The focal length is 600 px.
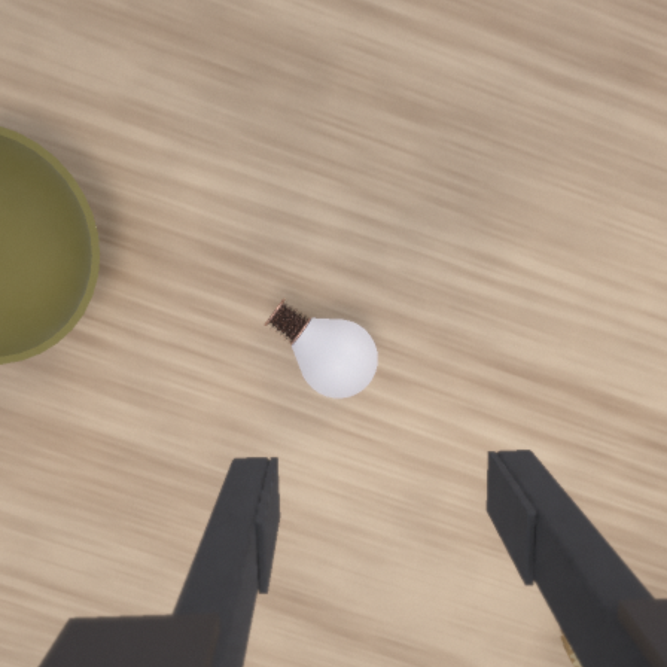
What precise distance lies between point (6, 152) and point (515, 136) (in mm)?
200

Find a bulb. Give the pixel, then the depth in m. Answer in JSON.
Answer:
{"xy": [328, 352], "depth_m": 0.227}

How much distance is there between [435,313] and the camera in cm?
25.4

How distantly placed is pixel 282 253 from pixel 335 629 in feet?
0.581

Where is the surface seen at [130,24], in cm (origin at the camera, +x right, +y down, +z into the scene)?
(-8.0, -12.2, 23.3)

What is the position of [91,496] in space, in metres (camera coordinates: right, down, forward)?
(-0.109, 0.073, 0.273)

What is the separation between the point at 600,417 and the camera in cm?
26.1

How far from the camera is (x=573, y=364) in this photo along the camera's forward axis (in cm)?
25.7

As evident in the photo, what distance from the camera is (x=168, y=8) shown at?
0.232 m

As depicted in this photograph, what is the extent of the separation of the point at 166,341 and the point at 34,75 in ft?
0.389

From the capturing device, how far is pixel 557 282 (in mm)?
250

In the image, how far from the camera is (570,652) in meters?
0.272

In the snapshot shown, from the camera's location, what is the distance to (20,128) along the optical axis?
242 mm

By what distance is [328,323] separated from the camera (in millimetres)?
234

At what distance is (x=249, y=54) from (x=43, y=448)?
19.1cm

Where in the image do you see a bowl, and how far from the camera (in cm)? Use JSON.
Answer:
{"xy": [3, 246], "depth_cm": 24.8}
